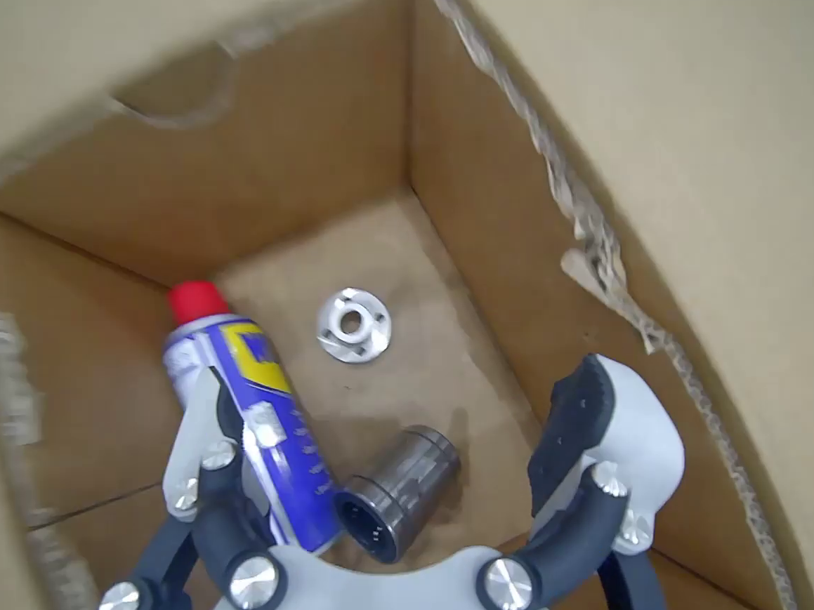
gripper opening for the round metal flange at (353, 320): 2.2 inches.
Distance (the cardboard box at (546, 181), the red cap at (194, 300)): 8.6 inches.
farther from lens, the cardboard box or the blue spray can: The blue spray can.
